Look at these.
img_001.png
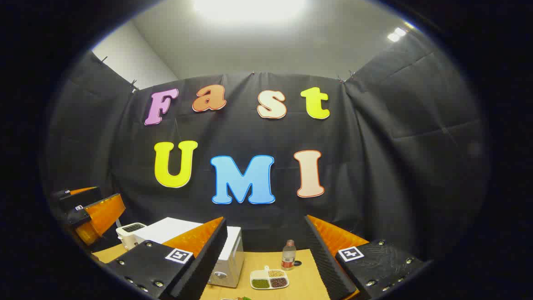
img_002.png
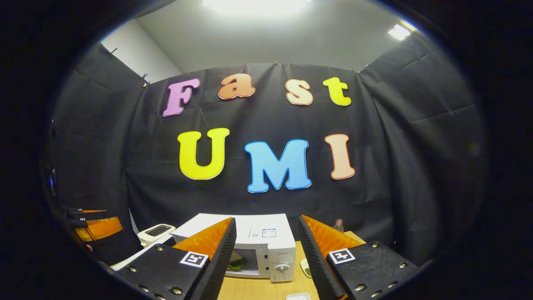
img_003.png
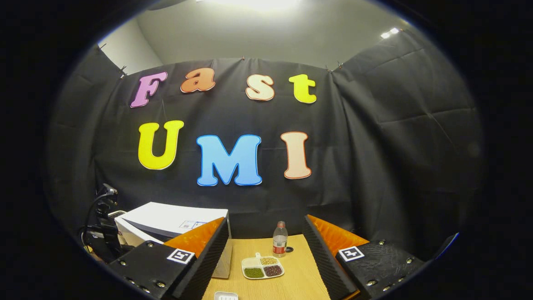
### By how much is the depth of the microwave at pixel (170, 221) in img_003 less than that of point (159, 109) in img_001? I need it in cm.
42.3 centimetres

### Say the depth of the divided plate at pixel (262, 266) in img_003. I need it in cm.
39.5 centimetres

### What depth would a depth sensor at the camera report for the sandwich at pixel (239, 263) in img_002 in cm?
41.5 centimetres

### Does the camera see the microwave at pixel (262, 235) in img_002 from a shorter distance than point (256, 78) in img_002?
yes

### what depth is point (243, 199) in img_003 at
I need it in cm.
74.2 centimetres

